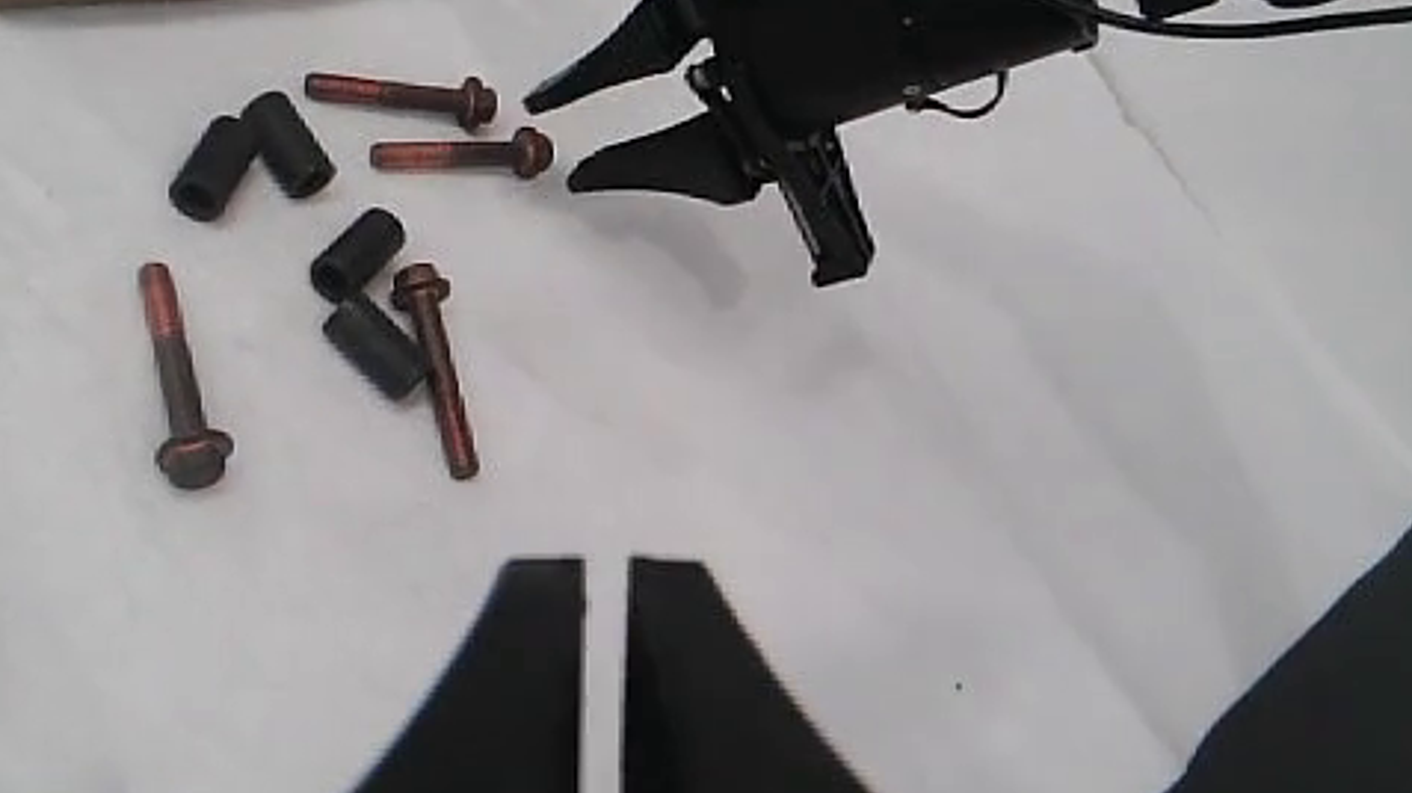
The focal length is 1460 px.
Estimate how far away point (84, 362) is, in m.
0.409
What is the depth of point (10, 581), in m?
0.363
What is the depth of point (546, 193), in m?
0.554
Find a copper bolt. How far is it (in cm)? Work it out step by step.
Pixel: (421, 288)
Edge pixels: (415, 264), (450, 474)
Apparent size = sqrt((450 - 415)**2 + (474 - 264)**2) = 213 px
Physical size ~ 7.1 cm
Depth = focal length * physical size / apparent size = 1460 * 7.1 / 213 = 48.7 cm
